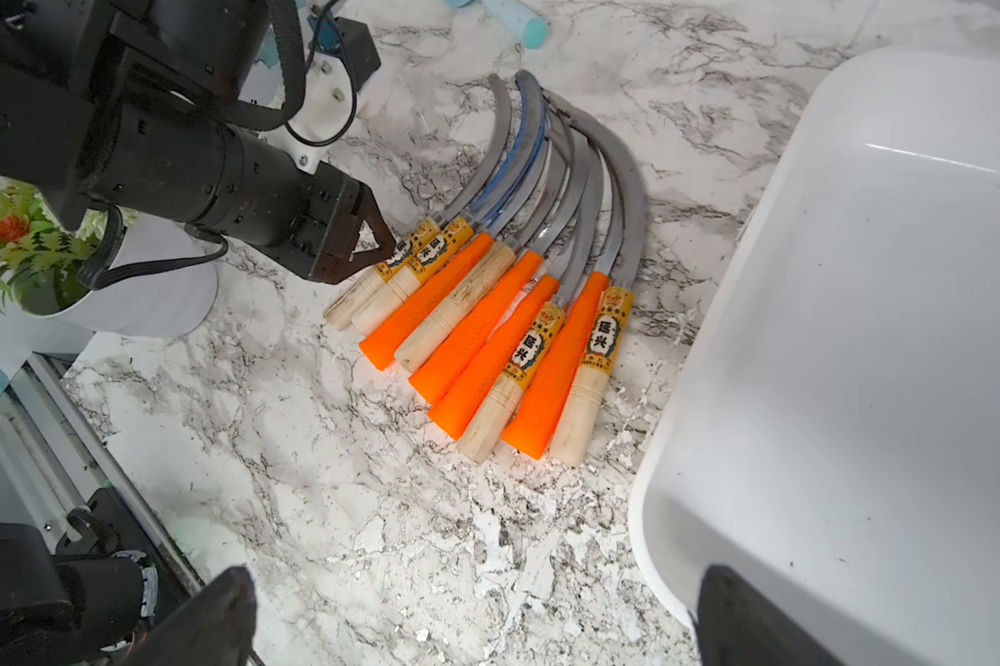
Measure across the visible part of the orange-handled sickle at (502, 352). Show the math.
Physical span: about 14.3 cm
Edges: (441, 428), (558, 284)
Span in the image = sqrt((558 - 441)^2 + (428 - 284)^2) = 186 px
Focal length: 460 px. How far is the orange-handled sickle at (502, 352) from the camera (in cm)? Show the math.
Distance = focal length * physical span / span in the image = 460 * 14.3 / 186 = 35.4 cm
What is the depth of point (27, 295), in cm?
38.2
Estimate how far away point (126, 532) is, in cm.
41.4
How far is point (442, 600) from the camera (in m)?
0.334
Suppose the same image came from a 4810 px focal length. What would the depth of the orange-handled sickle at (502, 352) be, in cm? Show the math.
Distance = focal length * physical span / span in the image = 4810 * 14.3 / 186 = 369.8 cm
